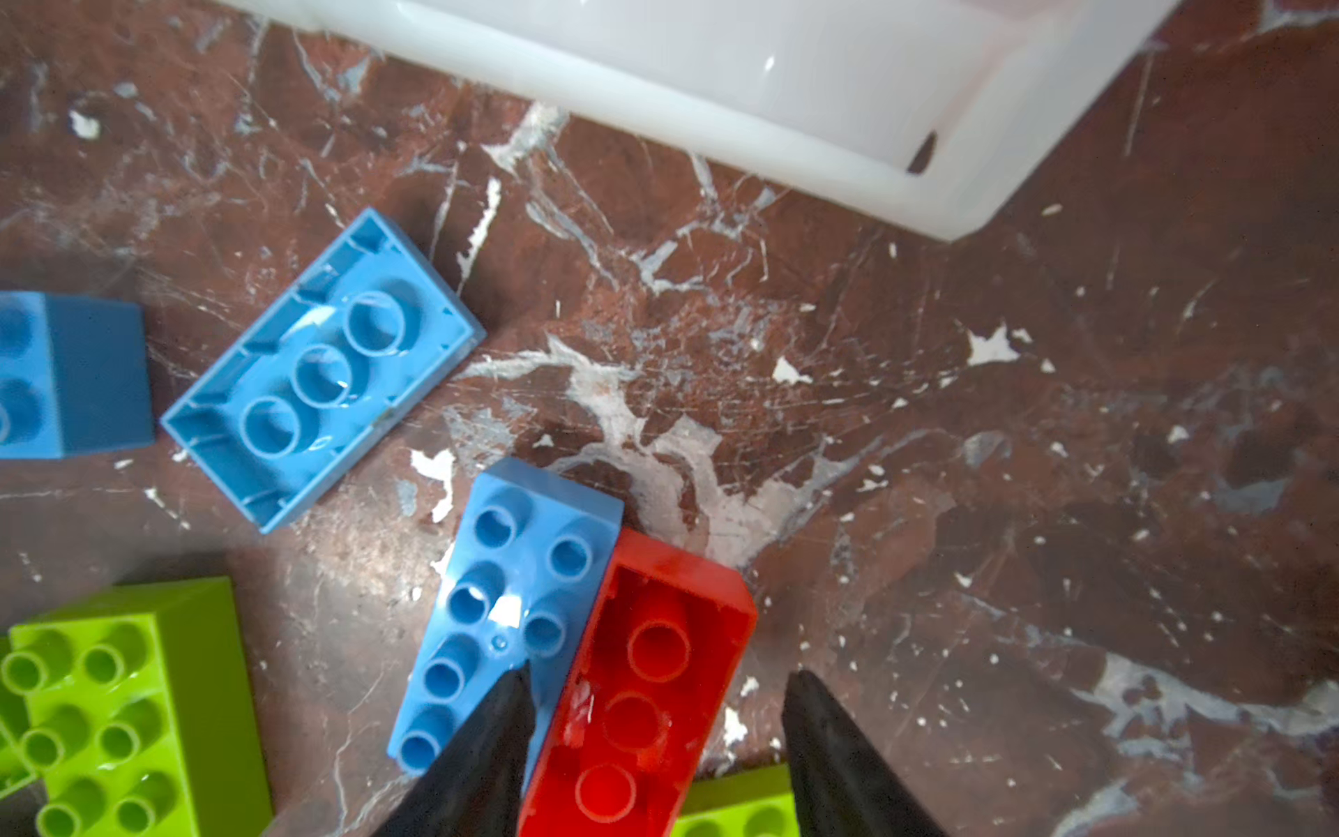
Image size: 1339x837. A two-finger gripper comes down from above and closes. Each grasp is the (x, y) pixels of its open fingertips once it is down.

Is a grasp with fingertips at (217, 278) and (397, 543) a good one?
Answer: Yes

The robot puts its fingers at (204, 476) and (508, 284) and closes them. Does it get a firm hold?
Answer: Yes

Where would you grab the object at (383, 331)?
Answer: [[263, 279], [428, 469]]

